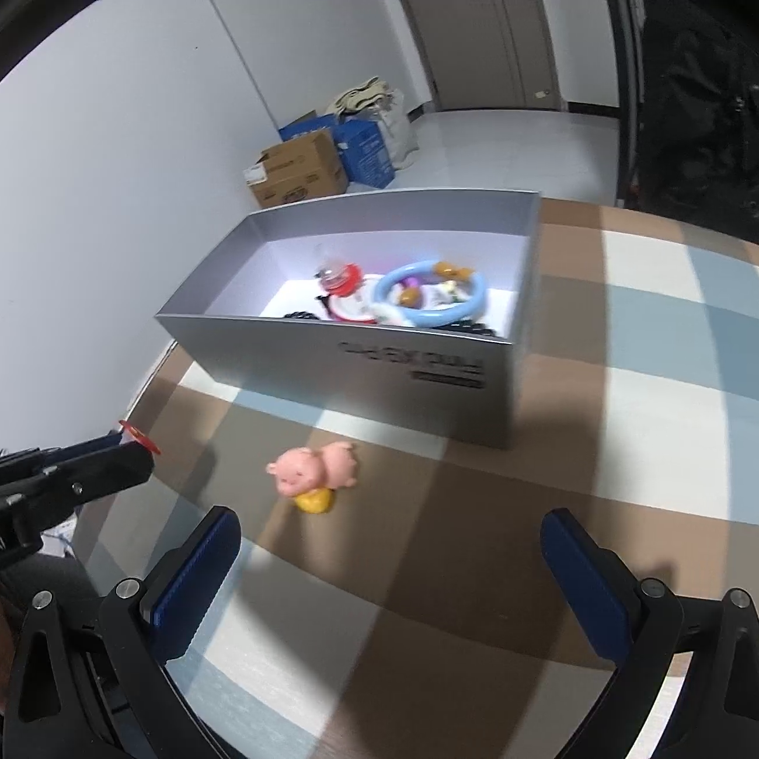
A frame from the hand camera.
- Which way, left or right, should the pink pig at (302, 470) be dragged across the image to reach the grey box at (429, 380)? Answer in JSON.
- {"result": "right"}
- Considering the gripper fingers open to 0.03m, is the pink pig too wide to fit between them? Answer in JSON.
- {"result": false}
